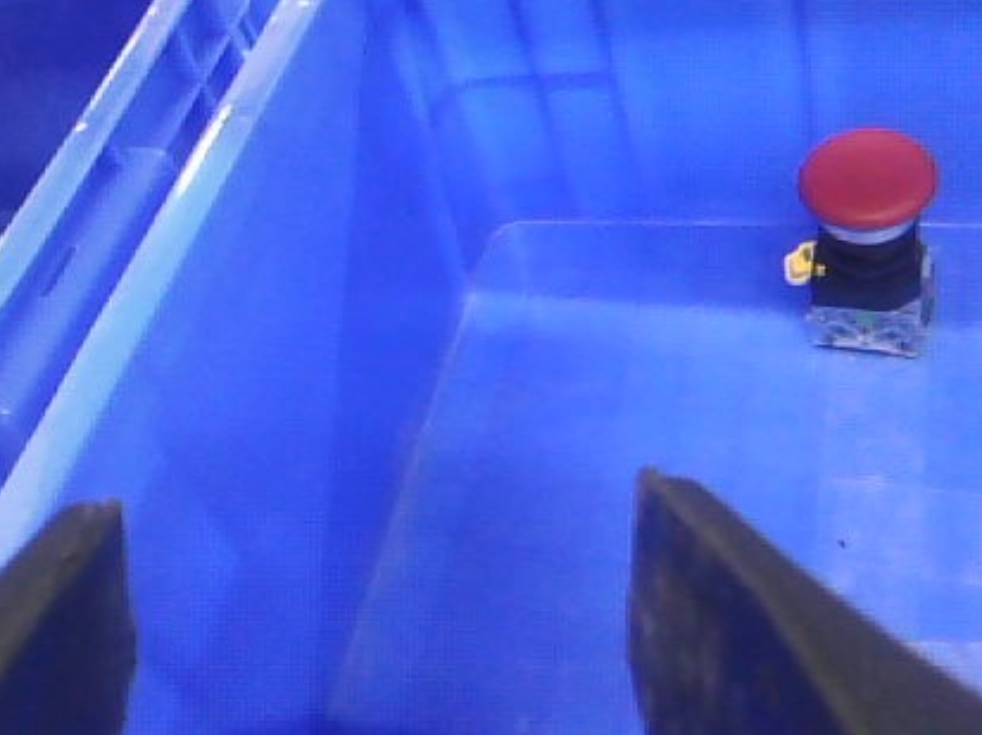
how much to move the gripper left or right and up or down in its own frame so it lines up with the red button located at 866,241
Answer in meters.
0.146 meters right; 0.044 meters down
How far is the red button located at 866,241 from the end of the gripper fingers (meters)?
about 0.267 meters
